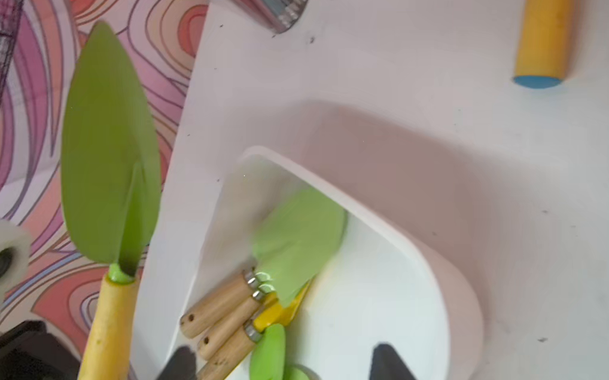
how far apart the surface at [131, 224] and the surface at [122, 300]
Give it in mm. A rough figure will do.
38
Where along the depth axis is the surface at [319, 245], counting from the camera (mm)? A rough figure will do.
354
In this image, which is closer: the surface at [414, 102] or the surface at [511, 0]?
surface at [511, 0]
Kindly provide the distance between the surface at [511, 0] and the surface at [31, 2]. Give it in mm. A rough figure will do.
632
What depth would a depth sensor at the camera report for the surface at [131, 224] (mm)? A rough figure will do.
201
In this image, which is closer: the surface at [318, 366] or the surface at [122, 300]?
surface at [122, 300]
